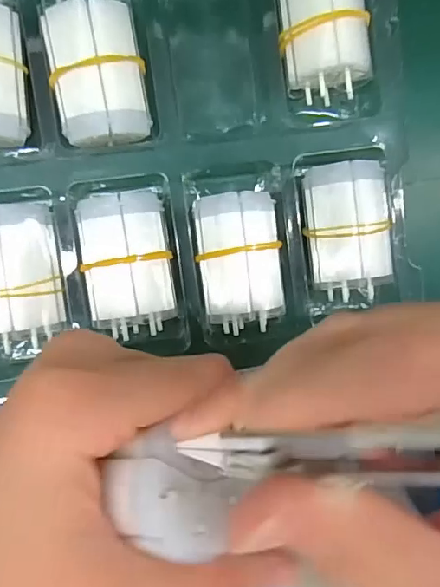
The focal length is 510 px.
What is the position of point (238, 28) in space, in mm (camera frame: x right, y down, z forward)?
(10, -133, 252)

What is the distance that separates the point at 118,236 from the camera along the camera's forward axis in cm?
22.4

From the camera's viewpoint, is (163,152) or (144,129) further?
(163,152)

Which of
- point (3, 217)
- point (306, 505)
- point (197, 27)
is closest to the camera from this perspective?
point (306, 505)

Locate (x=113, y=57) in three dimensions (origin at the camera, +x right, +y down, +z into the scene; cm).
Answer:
(-4.5, -10.0, 21.6)

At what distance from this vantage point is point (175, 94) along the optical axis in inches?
10.06

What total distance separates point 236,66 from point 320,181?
0.08 meters

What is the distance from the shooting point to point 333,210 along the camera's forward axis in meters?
0.23

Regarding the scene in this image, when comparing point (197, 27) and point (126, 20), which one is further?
point (197, 27)

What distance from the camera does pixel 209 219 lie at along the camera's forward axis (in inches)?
8.98

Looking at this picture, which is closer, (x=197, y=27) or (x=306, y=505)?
(x=306, y=505)

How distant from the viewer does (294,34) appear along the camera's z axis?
22.7cm

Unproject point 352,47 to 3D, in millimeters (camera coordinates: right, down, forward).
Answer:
(60, -111, 224)

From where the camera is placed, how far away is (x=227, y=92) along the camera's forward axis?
25.7 cm

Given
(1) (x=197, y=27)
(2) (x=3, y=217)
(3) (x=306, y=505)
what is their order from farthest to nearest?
1. (1) (x=197, y=27)
2. (2) (x=3, y=217)
3. (3) (x=306, y=505)

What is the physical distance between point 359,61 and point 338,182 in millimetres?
56

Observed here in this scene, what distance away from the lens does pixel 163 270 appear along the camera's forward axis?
0.23 metres

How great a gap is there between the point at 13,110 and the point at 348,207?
154 mm

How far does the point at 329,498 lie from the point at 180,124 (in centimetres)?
21.2

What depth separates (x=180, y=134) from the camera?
260 millimetres

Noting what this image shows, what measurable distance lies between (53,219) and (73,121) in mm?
44

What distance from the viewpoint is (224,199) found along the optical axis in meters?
0.23

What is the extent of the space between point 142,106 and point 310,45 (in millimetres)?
80
